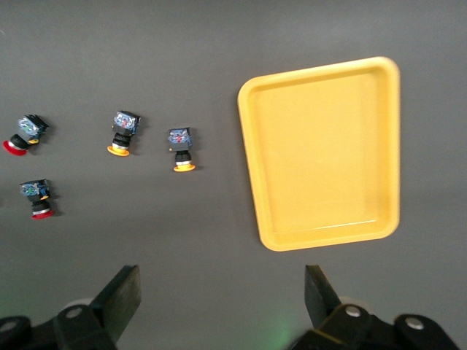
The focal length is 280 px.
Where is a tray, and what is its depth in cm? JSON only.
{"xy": [319, 125], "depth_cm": 51.2}
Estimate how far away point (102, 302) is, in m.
0.12
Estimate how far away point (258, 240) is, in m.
0.59
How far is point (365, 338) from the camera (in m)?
0.09
